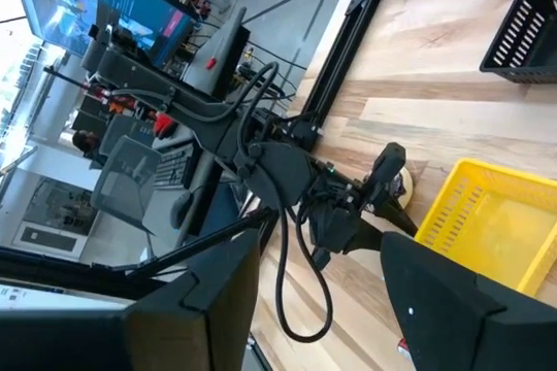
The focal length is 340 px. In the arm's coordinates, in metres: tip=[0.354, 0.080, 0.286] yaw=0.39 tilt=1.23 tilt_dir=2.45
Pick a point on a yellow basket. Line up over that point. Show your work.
Yellow basket: at (501, 221)
Going straight down, the gripper lands: right of the image
Gap right in the image ≈ -0.039 m
Gap up in the image ≈ 0.128 m
Image right, in the arm's axes = (cos(yaw), sin(yaw)) = (cos(0.39), sin(0.39)) = (0.925, 0.380)
Image up, in the arm's axes = (-sin(yaw), cos(yaw)) = (-0.380, 0.925)
Move = gap right · image right + gap up · image up = -0.039 · (0.925, 0.380) + 0.128 · (-0.380, 0.925) = (-0.085, 0.104) m
Target = tip + move = (0.354, 0.080) + (-0.085, 0.104) = (0.269, 0.184) m
Distance to move = √((-0.085)² + 0.104²) = 0.134 m
Lined up already (within 0.02 m)? 0.134 ≥ 0.02, so no
